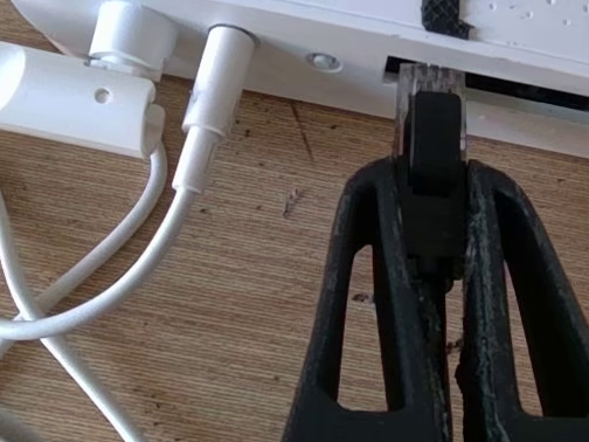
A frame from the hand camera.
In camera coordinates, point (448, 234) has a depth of 11.2 cm.
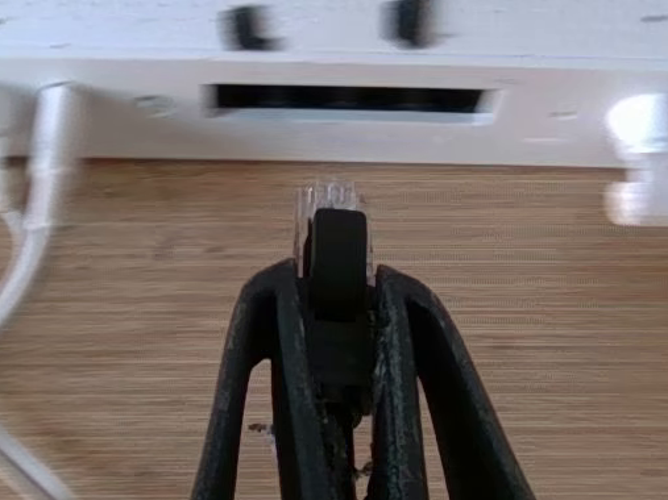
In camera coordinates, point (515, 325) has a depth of 17.4 cm.
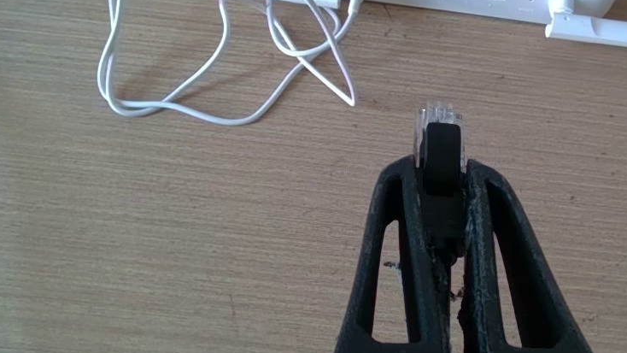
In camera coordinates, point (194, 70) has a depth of 31.5 cm.
